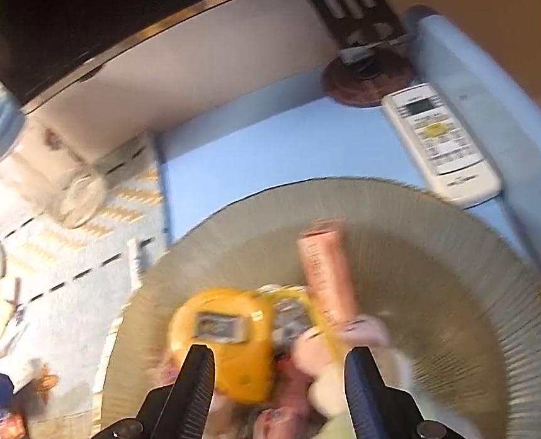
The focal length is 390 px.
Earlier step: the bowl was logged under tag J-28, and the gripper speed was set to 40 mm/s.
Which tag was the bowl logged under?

The bowl was logged under tag J-28.

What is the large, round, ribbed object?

It is a large bowl.

Pixel [459, 166] or pixel [68, 335], farther from camera? Reply in plain English.

Out of pixel [459, 166] and pixel [68, 335], the one further from the camera is pixel [68, 335].

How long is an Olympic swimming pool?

50 metres

If I'm looking through this camera, how far away is the pink box near [329, 274]? Reply in plain English.

The z-distance from the camera to the pink box near [329, 274] is 209 millimeters.

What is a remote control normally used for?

It is used to operate a device from a distance.

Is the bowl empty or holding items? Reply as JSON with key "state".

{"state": "holding items"}

Could you tell me how far apart the pink box near [329, 274] and pixel [460, 65] really are? Reply in plain English.

In the real scene, the pink box near [329, 274] and pixel [460, 65] are separated by 190 millimeters, point to point.

Tell me the depth offset from the yellow tape measure near [228, 337] to the white remote near [442, 136]. Reply in plain English.

The offset in depth of the white remote near [442, 136] relative to the yellow tape measure near [228, 337] is 67 millimeters.

